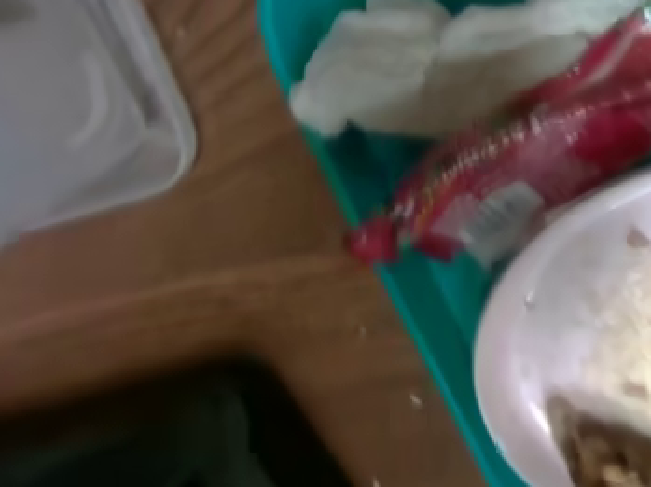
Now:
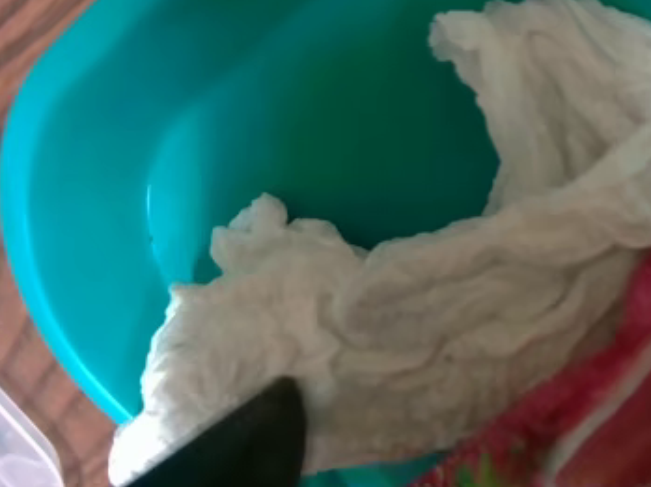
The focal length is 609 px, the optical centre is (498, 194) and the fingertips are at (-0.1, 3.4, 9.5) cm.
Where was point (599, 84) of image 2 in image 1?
out of view
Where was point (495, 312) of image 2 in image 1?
[514, 57]
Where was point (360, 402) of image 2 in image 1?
[433, 97]
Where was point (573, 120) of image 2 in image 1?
out of view
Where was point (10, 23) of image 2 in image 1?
out of view
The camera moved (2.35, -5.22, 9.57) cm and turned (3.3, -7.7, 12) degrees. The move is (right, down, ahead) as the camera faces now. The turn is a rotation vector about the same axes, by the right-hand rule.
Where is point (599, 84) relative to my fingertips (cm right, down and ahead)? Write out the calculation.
In image 1: out of view, so can't triangulate
Depth ≈ 8.3 cm
Right of the camera = (x - centre x) × depth / focal length = (599 - 498) × 8.3 / 609 = 1.4 cm
Down from the camera = (y - centre y) × depth / focal length = (84 - 194) × 8.3 / 609 = -1.5 cm
From the fingertips = (right, down, depth) - fingertips = (1.4, -1.5, 8.3) - (-0.1, 3.4, 9.5) = (1.5, -4.9, -1.2) cm
Is that point where the fingertips would close? no
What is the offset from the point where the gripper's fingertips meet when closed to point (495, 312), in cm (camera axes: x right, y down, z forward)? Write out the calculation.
In image 1: (514, 57)
Lens distortion: small
With the camera's turn undone = (514, 57) rotated by (-3.3, 7.7, -12) degrees = (570, 83)
Disparity in y = 83 - 312 = -229 px
Pixels from centre = 83 - 194 = -111 px
Depth = (focal length × move down - pixels from centre × move ahead) / disparity = (609 × (-5.22) - (-111) × 9.57) / (-229) = (-3178.98 - (-1062.27)) / (-229) = -2116.71 / (-229) = 9.2 cm
Right of the camera = (x - centre x) × depth / focal length = (495 - 498) × 9.2 / 609 = 0.0 cm
Down from the camera = (y - centre y) × depth / focal length = (312 - 194) × 9.2 / 609 = 1.8 cm
From the fingertips = (right, down, depth) - fingertips = (0.0, 1.8, 9.2) - (-0.1, 3.4, 9.5) = (0.1, -1.6, -0.3) cm
Is that point where the fingertips would close? maybe
